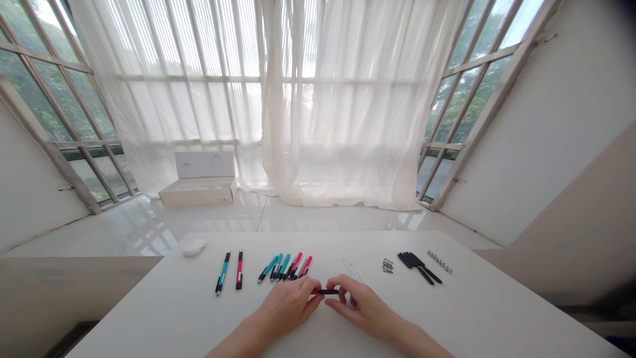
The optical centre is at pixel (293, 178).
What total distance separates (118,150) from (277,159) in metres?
0.896

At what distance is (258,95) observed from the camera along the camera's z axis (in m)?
0.848

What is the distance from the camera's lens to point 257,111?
88.4cm

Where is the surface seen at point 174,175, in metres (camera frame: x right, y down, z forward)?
(-0.772, -0.024, 1.006)

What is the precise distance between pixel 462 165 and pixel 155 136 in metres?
1.591

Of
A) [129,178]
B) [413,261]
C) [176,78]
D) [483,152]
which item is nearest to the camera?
[413,261]

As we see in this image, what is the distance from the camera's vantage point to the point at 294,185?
97.9 centimetres

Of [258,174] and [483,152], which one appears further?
[258,174]

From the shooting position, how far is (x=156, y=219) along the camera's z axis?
1.159 metres

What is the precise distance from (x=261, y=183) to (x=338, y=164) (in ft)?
1.806

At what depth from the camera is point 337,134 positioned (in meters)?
0.889

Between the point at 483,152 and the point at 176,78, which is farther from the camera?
the point at 176,78

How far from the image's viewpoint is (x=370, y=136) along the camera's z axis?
2.954ft

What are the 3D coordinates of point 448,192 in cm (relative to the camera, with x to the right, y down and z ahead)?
(75.0, 9.4, 75.4)

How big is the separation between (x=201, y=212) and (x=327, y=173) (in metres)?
1.128

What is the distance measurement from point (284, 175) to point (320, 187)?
263 millimetres

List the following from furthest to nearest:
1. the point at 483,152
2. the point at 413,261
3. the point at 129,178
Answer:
the point at 129,178
the point at 483,152
the point at 413,261

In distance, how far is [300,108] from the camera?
0.821 m

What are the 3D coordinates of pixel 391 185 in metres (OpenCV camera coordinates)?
(0.596, 0.055, 0.945)

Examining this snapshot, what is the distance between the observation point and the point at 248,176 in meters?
1.075

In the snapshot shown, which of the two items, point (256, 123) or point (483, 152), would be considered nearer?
point (483, 152)

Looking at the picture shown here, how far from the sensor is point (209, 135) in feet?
3.112

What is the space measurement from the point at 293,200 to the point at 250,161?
0.445m
